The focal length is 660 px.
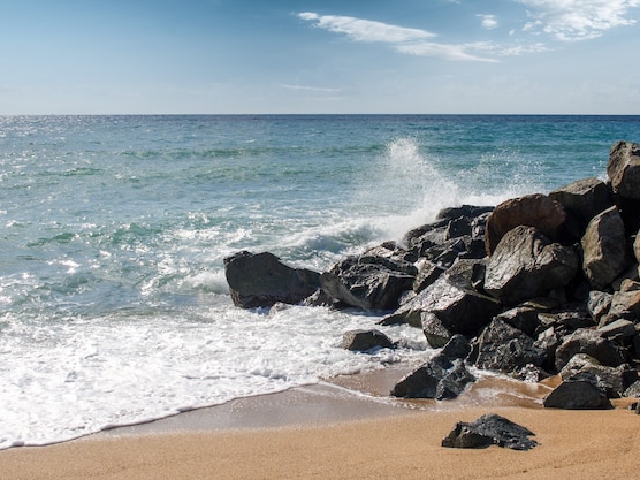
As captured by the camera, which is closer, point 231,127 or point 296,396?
point 296,396

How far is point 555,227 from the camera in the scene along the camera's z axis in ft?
31.5

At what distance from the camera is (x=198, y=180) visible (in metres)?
27.3

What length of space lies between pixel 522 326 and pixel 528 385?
121 centimetres

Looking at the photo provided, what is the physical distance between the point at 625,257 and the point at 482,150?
3298cm

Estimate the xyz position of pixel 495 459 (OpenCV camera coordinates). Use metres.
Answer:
(1.31, 1.64, 4.90)

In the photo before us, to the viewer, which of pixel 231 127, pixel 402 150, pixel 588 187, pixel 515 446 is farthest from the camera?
pixel 231 127

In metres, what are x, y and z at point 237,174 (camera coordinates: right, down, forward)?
(-3.66, -2.92, 29.13)

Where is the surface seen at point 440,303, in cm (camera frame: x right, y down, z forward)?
(170, 89, 928)

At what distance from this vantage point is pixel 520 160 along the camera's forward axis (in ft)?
113

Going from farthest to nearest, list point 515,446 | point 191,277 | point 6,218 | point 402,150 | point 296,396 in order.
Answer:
point 402,150
point 6,218
point 191,277
point 296,396
point 515,446

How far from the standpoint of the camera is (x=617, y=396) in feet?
21.6

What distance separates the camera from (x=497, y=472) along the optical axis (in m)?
4.65

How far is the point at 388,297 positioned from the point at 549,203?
2899 mm

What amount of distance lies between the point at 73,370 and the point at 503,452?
533 centimetres

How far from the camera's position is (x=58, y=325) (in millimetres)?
10175

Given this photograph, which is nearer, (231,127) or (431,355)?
(431,355)

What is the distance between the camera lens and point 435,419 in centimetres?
644

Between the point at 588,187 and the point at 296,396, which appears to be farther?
the point at 588,187

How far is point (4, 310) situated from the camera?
1083 cm

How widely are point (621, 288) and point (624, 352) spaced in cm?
121

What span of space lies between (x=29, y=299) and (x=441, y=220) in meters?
8.95

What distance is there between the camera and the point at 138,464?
5552 millimetres
